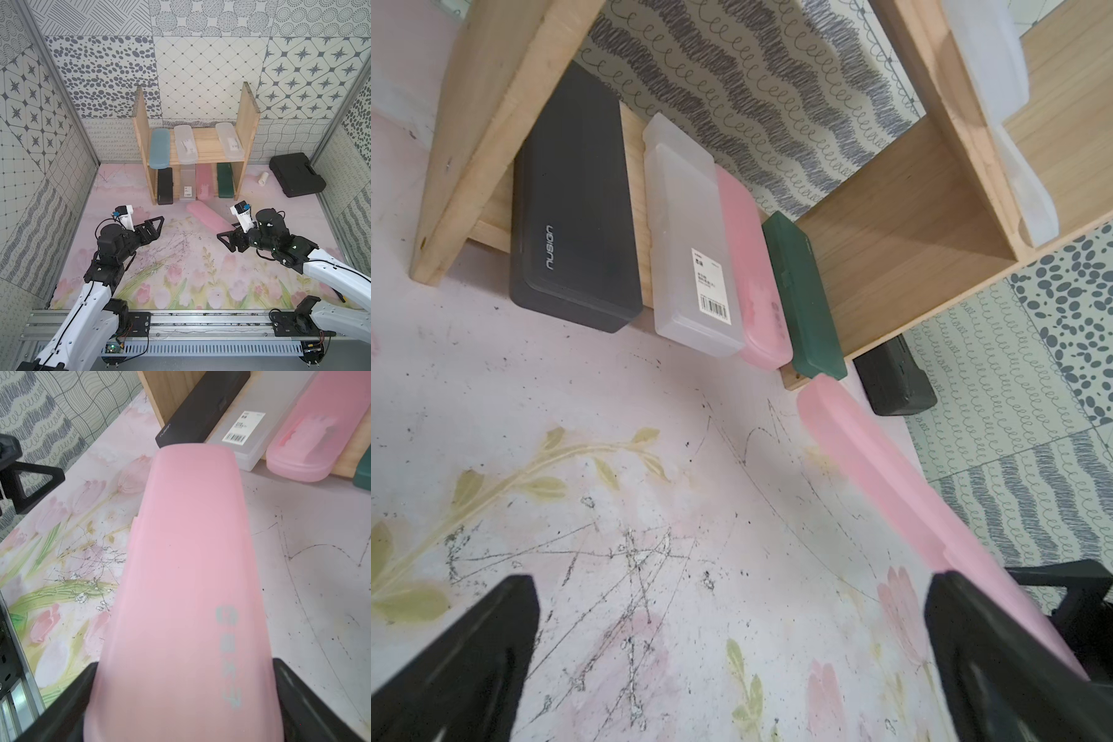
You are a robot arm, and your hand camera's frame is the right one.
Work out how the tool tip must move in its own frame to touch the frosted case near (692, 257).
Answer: 0.030m to the left, then 0.011m up, then 0.252m forward
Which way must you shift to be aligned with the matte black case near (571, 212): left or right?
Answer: left
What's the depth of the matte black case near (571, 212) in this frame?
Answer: 0.240m
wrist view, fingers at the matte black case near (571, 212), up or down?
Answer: up
